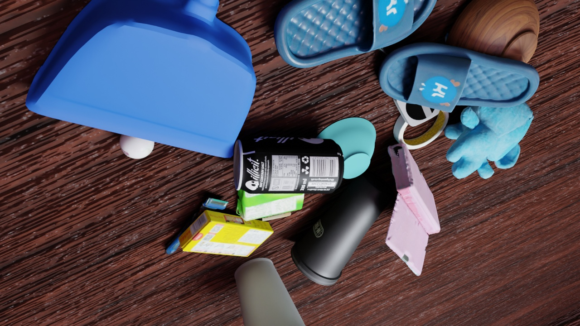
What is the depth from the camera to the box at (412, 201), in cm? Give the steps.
Edges: (406, 144), (403, 261)
Real span across the view ≈ 20.7 cm
Apparent span = √((406 - 403)² + (261 - 144)²) = 117 px
Focal length ≈ 420 px
Distance from the camera = focal length × real span / apparent span = 420 × 20.7 / 117 = 74.3 cm
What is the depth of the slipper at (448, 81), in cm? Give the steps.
Edges: (382, 64), (531, 96)
Real span across the view ≈ 21.0 cm
Apparent span = √((531 - 382)² + (96 - 64)²) = 152 px
Distance from the camera = focal length × real span / apparent span = 420 × 21.0 / 152 = 58.0 cm
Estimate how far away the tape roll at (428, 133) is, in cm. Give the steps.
Edges: (393, 131), (446, 125)
Real span across the view ≈ 8.9 cm
Apparent span = √((446 - 393)² + (131 - 125)²) = 53 px
Distance from the camera = focal length × real span / apparent span = 420 × 8.9 / 53 = 70.5 cm
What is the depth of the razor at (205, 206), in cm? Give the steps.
Edges: (165, 252), (225, 200)
Real span across the view ≈ 12.7 cm
Apparent span = √((225 - 165)² + (252 - 200)²) = 79 px
Distance from the camera = focal length × real span / apparent span = 420 × 12.7 / 79 = 67.5 cm
